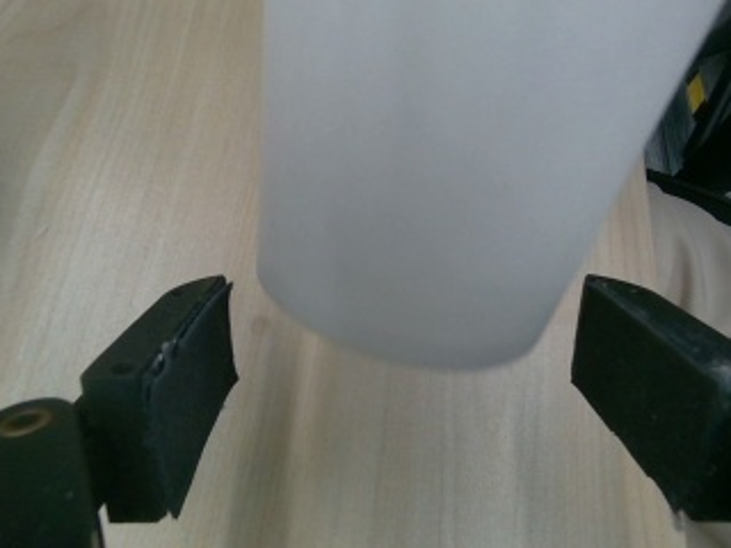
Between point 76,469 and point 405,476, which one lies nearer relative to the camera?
point 76,469

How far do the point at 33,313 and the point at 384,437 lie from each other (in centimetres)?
10.9

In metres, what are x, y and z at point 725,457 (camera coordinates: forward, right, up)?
(0.066, 0.048, -0.025)

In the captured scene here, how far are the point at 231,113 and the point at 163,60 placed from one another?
3.2 cm

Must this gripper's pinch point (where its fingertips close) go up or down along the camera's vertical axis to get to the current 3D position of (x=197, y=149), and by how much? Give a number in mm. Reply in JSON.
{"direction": "up", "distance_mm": 51}

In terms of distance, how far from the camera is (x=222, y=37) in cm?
19.1

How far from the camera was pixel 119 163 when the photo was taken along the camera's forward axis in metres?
0.162

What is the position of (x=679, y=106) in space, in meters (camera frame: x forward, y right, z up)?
(1.313, 0.829, 0.444)

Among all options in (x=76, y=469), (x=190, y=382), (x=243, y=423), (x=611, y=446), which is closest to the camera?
(x=76, y=469)

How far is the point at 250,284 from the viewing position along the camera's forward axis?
159 millimetres

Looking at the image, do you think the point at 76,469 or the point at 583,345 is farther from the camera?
the point at 583,345

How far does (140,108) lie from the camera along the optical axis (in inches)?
6.74

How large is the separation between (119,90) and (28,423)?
14.6 cm

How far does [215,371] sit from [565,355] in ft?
0.442

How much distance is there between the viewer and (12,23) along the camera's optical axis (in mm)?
170

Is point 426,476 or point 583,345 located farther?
point 426,476

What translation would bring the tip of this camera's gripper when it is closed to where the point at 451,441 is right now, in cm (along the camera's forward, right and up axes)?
(4.4, 2.0, -4.6)

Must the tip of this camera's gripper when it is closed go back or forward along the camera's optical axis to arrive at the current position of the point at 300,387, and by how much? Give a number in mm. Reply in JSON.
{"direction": "forward", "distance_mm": 38}

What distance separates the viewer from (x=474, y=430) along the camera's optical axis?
161mm

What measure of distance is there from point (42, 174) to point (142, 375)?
0.125 m

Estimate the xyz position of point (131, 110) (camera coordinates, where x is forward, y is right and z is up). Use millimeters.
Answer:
(170, -81, 57)

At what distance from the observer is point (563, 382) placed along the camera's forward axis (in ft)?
0.574

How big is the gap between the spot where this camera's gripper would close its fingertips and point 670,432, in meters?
0.057

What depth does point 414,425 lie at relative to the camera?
0.513ft

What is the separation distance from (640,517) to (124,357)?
0.565 ft

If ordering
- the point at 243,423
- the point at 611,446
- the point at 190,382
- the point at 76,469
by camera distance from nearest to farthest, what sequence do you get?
the point at 76,469 < the point at 190,382 < the point at 243,423 < the point at 611,446

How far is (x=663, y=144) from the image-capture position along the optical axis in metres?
1.225
